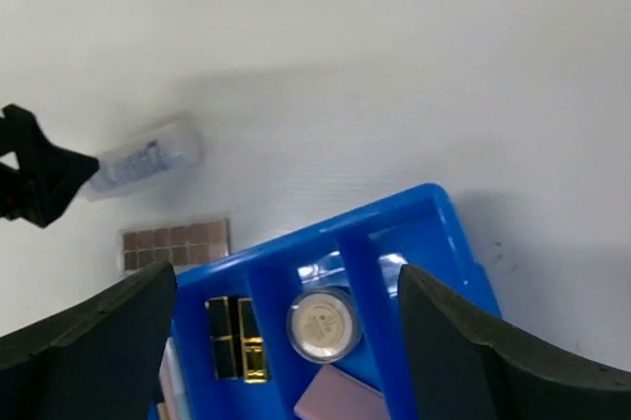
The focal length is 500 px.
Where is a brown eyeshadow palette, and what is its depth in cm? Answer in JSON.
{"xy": [185, 245], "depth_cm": 50.4}
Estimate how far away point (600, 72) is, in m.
0.38
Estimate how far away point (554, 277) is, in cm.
38.1
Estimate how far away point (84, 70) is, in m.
0.58
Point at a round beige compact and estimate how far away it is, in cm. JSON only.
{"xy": [322, 321], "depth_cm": 41.3}
